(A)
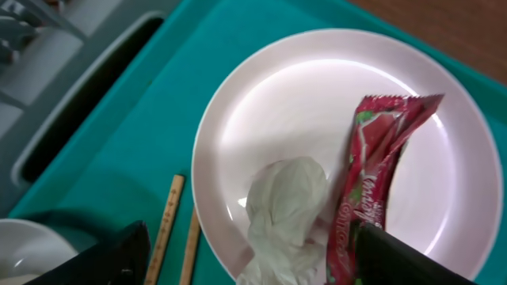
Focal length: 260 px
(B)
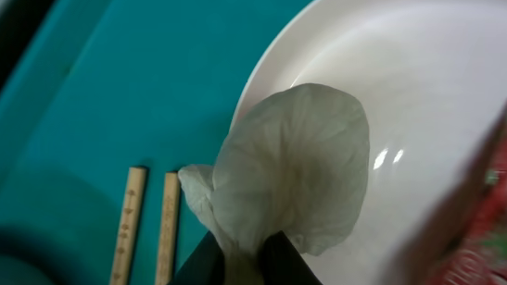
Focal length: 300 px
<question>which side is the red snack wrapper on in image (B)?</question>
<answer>Right.</answer>
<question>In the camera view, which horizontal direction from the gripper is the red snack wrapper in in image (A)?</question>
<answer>Right.</answer>
